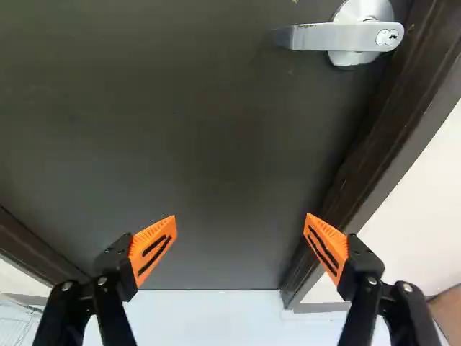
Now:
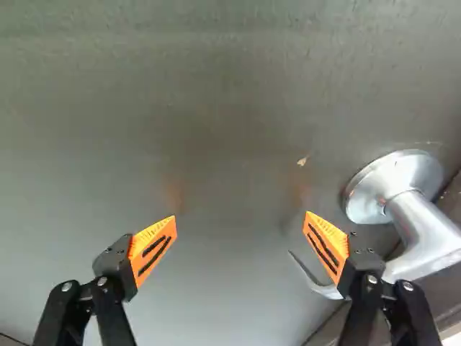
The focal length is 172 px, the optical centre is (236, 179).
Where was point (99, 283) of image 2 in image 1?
on the gripper
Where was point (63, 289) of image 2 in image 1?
on the gripper
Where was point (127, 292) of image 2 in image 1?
on the gripper
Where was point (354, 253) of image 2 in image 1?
on the gripper
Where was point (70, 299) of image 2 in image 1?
on the gripper
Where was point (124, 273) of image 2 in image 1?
on the gripper
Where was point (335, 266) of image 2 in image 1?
on the gripper
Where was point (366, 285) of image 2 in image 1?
on the gripper
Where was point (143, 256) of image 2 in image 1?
on the gripper
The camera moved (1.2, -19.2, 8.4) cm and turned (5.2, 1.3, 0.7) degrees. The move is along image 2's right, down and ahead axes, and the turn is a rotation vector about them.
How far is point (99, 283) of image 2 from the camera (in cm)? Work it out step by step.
In image 1: it moves with the camera, so can't triangulate
Depth ~ 9.8 cm
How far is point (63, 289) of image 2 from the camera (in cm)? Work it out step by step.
In image 1: it moves with the camera, so can't triangulate
Depth ~ 9.7 cm
